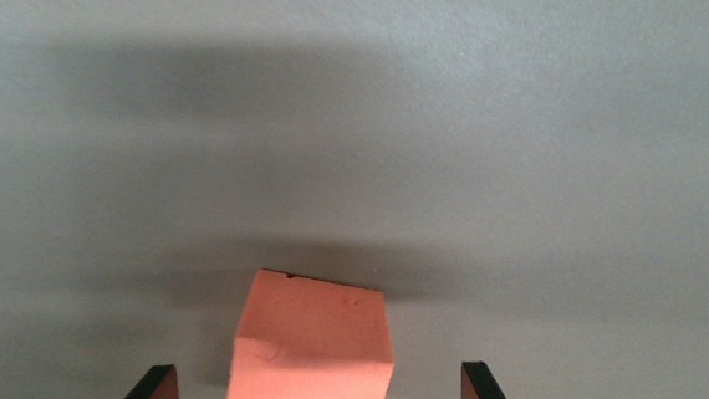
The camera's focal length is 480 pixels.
**Question:** Which horizontal and vertical shift centers the end effector on the orange block seen at (310,390)? Answer in centimeters. Round it.
**Answer:** 1 centimetre to the left and 2 centimetres down.

